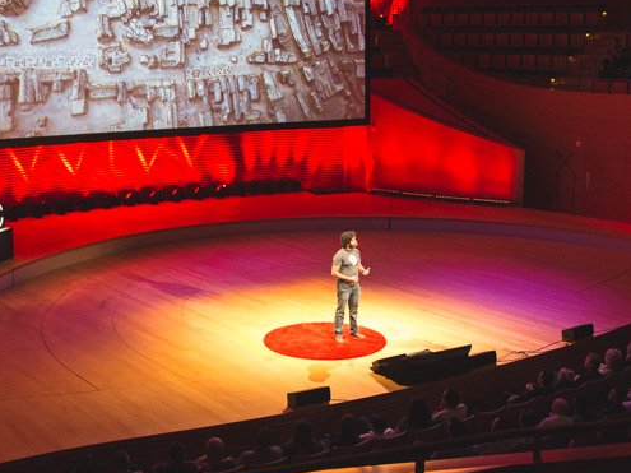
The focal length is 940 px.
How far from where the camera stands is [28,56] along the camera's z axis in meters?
12.3

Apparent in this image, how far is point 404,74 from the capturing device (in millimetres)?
19815

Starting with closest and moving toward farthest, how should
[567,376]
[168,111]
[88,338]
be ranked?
1. [567,376]
2. [88,338]
3. [168,111]

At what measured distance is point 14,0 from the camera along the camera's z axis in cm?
1201

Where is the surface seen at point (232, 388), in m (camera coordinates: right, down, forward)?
(-0.81, 1.48, 9.05)

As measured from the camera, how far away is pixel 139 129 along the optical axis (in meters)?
13.6

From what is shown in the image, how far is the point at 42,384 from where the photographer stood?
9.03 m

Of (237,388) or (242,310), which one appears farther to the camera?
(242,310)

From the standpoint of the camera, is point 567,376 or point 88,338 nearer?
point 567,376

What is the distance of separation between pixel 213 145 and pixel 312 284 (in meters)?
6.48

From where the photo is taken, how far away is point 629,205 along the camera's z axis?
55.9ft

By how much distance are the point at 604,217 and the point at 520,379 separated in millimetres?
8555

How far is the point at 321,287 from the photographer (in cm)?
1276

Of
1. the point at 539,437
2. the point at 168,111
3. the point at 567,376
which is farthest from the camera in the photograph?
the point at 168,111

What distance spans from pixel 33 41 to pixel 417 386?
700 centimetres

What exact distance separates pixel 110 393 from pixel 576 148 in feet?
37.8

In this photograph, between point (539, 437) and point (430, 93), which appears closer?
point (539, 437)

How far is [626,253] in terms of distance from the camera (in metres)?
14.6

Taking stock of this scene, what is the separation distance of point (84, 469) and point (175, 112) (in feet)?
27.9

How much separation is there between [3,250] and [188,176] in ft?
20.1

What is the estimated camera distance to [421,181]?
18.4 meters

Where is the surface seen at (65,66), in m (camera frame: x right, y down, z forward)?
(-3.39, -2.30, 12.66)

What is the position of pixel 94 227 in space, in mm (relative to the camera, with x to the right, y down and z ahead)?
(-3599, -142, 15180)
